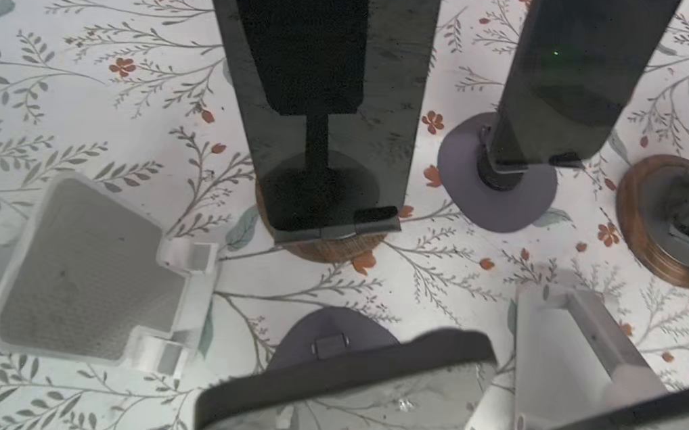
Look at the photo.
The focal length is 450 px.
[INFO] the surface at (40, 101) z-depth: 30.8 centimetres.
[INFO] depth reading for the surface at (650, 233): 28.9 centimetres.
[INFO] viewer distance to the surface at (312, 424): 11.0 centimetres.
